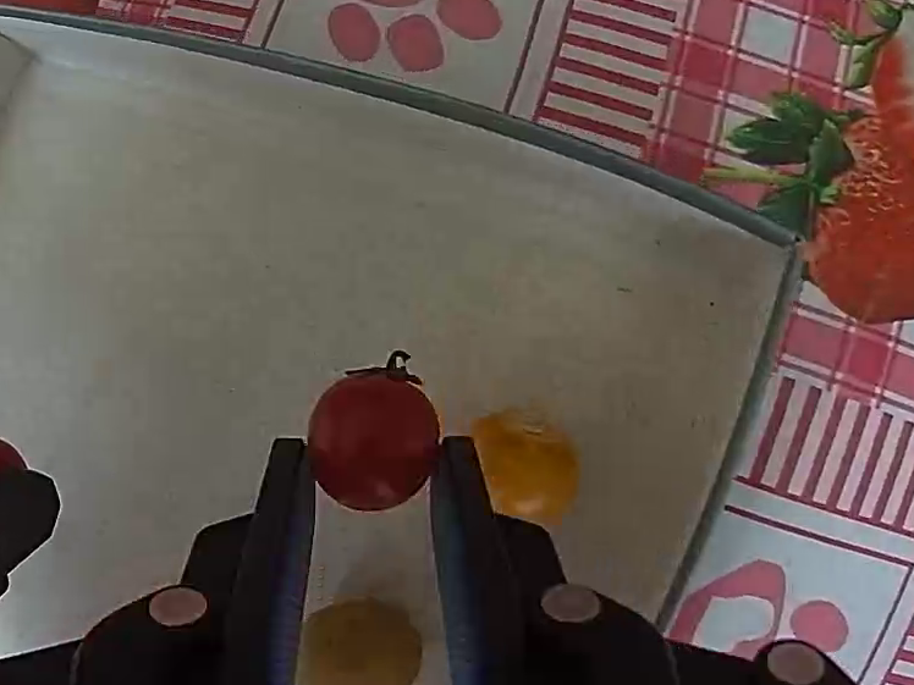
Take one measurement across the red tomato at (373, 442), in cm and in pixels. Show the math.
Real size ≈ 2.2 cm
Opposite edges: (342, 378), (403, 501)
Size in pixels = sqrt((403 - 342)^2 + (501 - 378)^2) = 137 px
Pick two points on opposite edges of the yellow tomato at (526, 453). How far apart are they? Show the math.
Real size ≈ 2.3 cm
Opposite edges: (513, 409), (547, 523)
Size in pixels = sqrt((547 - 513)^2 + (523 - 409)^2) = 119 px
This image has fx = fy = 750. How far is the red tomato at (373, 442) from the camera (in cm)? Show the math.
Distance from the camera = focal length * real size / size in pixels = 750 * 2.2 / 137 = 12.0 cm
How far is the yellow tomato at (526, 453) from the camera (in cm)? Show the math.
Distance from the camera = focal length * real size / size in pixels = 750 * 2.3 / 119 = 14.5 cm
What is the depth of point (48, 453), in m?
0.183
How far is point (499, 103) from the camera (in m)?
0.164
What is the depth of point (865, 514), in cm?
13.1
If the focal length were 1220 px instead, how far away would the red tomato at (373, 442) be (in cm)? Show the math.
Distance from the camera = focal length * real size / size in pixels = 1220 * 2.2 / 137 = 19.6 cm
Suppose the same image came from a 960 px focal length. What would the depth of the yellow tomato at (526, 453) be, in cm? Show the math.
Distance from the camera = focal length * real size / size in pixels = 960 * 2.3 / 119 = 18.6 cm
